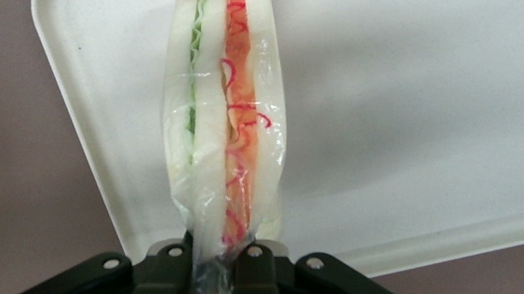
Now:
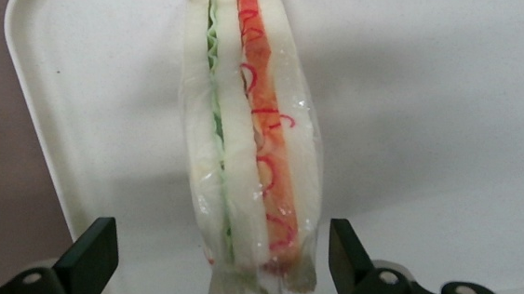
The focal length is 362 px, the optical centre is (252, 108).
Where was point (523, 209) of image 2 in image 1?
[500, 145]
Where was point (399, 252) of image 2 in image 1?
[393, 191]
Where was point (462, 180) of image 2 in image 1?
[444, 123]
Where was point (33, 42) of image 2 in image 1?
[56, 22]
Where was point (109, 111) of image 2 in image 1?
[127, 80]
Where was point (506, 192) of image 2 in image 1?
[484, 130]
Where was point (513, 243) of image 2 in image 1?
[493, 176]
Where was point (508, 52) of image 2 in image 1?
[478, 3]
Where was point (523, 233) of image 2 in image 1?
[501, 166]
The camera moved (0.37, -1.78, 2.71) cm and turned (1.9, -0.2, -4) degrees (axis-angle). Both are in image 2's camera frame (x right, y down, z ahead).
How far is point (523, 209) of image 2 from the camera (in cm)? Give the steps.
Same point in image 1: (500, 145)
Lens distortion: small
Corrected for the turn = (500, 145) rotated by (-1.9, 0.2, 4) degrees = (499, 175)
Disparity in y = 175 − 209 = -34 px
Pixels from centre = 175 − 108 = 67 px
Depth = (focal length × move down − pixels from centre × move ahead) ÷ disparity = (362 × (-1.78) − 67 × 2.71) ÷ (-34) = (-644.36 − 181.57) ÷ (-34) = -825.93 ÷ (-34) = 24.3 cm
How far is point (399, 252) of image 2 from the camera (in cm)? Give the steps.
Same point in image 1: (393, 191)
Lens distortion: small
Corrected for the turn = (393, 191) rotated by (-1.9, 0.2, 4) degrees = (389, 214)
Disparity in y = 214 − 252 = -38 px
Pixels from centre = 214 − 108 = 106 px
Depth = (focal length × move down − pixels from centre × move ahead) ÷ disparity = (362 × (-1.78) − 106 × 2.71) ÷ (-38) = (-644.36 − 287.26) ÷ (-38) = -931.62 ÷ (-38) = 24.5 cm
